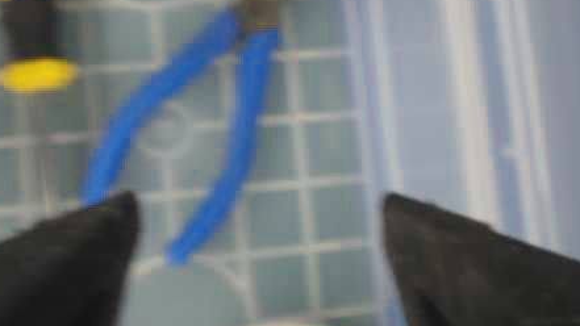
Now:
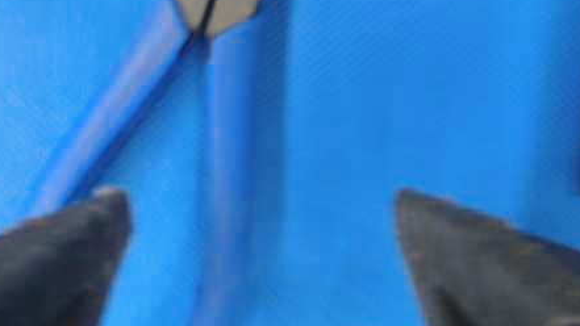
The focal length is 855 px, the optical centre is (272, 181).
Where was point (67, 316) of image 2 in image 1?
on the gripper
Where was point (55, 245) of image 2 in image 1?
on the gripper
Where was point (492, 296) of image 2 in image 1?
on the gripper
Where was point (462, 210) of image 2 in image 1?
on the gripper
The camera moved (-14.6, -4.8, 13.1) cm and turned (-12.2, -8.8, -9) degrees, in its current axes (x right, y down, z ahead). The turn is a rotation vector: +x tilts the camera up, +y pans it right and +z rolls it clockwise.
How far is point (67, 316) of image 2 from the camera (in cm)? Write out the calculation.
Match in image 1: it moves with the camera, so can't triangulate
Depth by eye ≈ 13.1 cm
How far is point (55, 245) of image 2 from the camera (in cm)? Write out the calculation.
Match in image 1: it moves with the camera, so can't triangulate
Depth by eye ≈ 11.9 cm
